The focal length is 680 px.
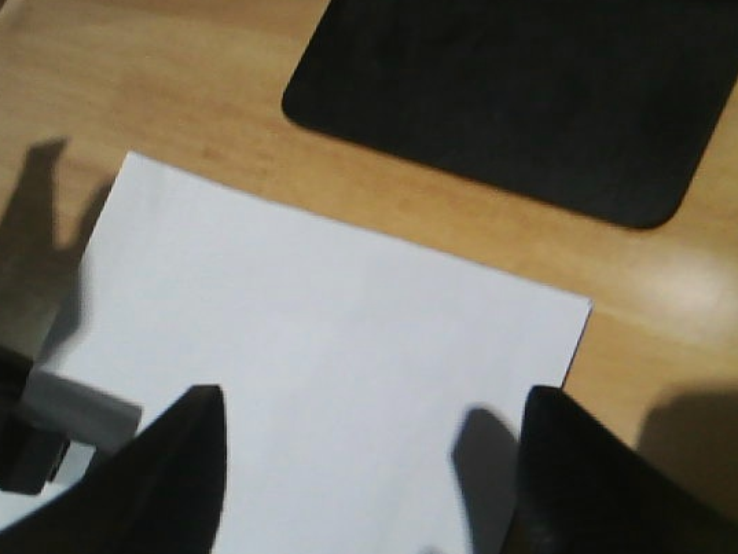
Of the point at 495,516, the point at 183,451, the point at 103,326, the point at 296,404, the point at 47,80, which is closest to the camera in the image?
the point at 183,451

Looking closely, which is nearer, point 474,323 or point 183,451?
point 183,451

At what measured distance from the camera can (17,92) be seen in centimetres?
39.9

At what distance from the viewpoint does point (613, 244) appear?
0.767 feet

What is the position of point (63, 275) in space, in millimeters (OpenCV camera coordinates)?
(-149, -1, 338)

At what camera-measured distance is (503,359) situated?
0.23 meters

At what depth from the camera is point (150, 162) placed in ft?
1.07

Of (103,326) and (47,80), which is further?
(47,80)

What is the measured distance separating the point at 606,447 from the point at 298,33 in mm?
273

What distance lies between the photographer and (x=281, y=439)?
10.28 inches

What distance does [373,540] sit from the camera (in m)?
0.23

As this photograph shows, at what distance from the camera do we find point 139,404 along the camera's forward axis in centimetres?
29.3

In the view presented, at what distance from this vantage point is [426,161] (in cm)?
26.7

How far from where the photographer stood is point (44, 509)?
78 mm

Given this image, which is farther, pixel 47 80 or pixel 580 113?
pixel 47 80

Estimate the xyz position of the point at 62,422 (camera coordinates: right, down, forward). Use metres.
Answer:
(-0.121, 0.058, 0.275)

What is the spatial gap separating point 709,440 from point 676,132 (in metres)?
0.10

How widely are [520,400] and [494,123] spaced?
105 millimetres

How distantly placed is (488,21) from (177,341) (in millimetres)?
186

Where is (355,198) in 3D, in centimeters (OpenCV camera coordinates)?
(-0.5, -3.3, 28.1)

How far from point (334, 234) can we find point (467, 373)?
0.268ft

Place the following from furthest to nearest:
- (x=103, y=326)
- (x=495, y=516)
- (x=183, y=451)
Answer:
(x=103, y=326) → (x=495, y=516) → (x=183, y=451)

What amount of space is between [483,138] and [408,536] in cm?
14.6
